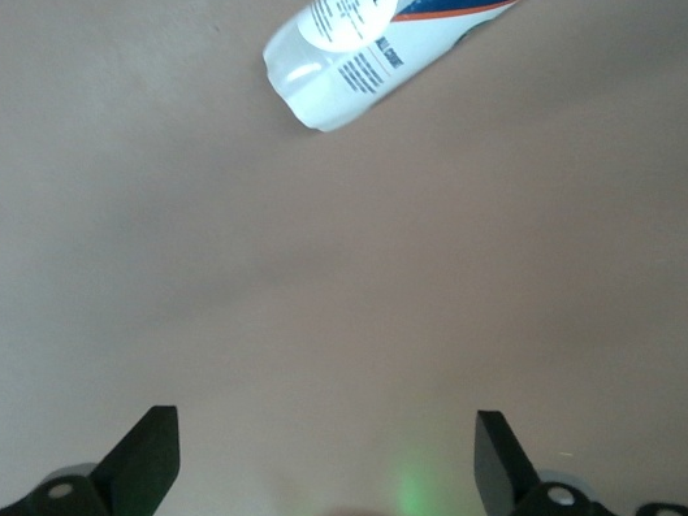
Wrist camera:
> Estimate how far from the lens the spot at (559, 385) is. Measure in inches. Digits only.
19.5
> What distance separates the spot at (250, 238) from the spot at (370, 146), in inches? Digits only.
5.4
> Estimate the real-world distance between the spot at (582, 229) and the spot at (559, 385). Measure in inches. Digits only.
6.8
